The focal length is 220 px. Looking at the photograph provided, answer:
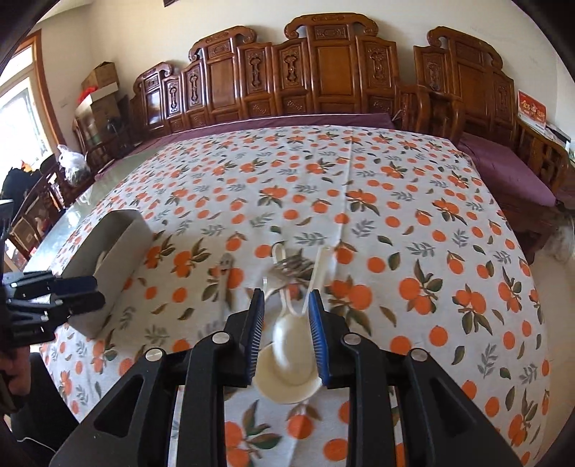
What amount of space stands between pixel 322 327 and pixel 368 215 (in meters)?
0.227

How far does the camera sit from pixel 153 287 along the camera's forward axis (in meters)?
0.246

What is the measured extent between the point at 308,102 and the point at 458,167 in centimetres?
97.5

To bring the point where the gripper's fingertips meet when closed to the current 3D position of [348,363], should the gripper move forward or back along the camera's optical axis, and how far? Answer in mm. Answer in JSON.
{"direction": "back", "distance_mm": 62}

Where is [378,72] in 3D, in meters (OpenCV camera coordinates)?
(0.491, -0.899, 0.838)

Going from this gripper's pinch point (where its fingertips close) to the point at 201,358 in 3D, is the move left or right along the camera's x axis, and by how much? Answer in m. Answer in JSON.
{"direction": "left", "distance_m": 0.030}

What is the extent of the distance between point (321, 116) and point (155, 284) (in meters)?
1.109

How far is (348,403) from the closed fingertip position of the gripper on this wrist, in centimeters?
10.3

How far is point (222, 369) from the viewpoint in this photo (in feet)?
0.207

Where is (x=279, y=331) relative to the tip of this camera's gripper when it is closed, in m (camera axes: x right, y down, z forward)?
(-0.007, 0.036, 0.040)

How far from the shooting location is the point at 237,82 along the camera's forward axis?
109.5 cm

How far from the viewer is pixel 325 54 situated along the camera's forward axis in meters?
0.867

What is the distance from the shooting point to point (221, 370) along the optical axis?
62mm

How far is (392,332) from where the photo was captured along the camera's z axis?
6.78 inches

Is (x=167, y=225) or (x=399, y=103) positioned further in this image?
(x=399, y=103)

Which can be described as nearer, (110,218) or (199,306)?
(199,306)

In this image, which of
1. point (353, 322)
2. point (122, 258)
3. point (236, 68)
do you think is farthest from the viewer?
point (236, 68)

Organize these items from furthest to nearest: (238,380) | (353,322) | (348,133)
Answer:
(348,133), (353,322), (238,380)

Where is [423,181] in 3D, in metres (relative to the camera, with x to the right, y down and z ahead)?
(0.242, -0.107, 0.324)

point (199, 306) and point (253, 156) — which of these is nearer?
point (199, 306)

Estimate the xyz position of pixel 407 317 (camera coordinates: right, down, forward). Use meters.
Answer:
(0.115, 0.071, 0.179)

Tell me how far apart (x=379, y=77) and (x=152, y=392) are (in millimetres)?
1335

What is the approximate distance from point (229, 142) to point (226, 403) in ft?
2.006

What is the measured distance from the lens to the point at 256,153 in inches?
18.89

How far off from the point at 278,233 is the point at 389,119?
3.290ft

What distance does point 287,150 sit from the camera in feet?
1.527

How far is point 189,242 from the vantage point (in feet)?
0.976
